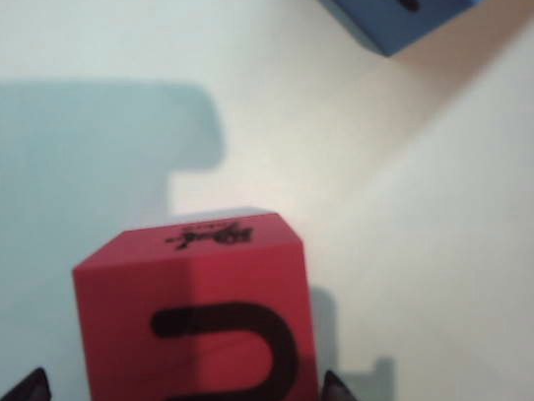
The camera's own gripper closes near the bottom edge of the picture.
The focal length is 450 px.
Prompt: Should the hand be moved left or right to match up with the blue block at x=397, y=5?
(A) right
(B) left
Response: A

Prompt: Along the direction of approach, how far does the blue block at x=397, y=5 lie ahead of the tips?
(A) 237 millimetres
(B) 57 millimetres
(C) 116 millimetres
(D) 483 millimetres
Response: B

